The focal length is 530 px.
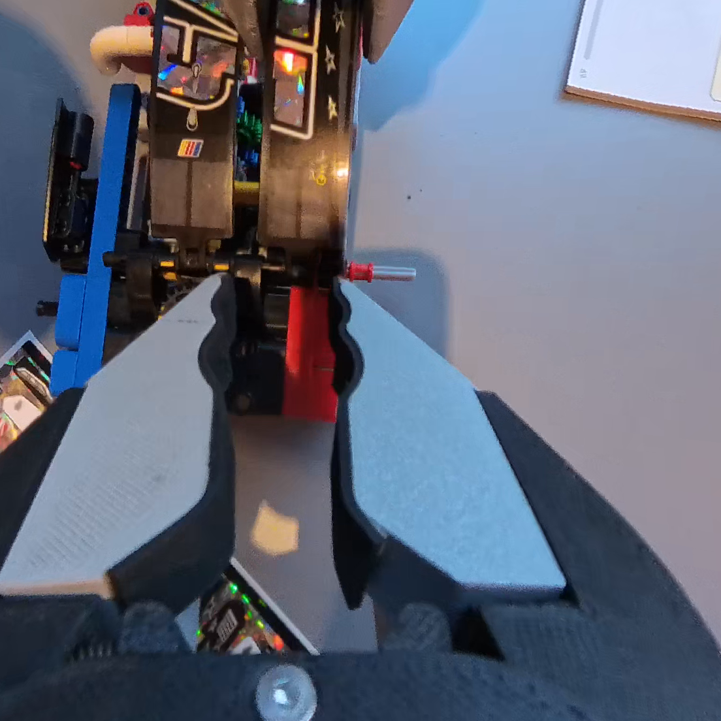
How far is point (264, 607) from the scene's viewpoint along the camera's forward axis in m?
0.195

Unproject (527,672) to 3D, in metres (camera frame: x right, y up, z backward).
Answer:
(0.017, -0.033, -0.060)

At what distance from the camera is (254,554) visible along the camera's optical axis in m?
0.196

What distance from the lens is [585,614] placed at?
67 millimetres

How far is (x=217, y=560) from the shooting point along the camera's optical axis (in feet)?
0.255

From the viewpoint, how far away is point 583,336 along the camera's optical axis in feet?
0.678

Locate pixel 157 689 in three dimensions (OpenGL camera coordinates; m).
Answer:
(-0.020, -0.031, -0.049)

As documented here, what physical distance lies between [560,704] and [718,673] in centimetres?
2.1

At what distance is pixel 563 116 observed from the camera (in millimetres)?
211

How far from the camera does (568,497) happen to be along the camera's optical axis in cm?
8.1

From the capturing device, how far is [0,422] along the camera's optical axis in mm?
193

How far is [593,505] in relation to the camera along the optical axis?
81mm

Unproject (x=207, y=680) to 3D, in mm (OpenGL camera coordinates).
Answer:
(-15, -31, -51)
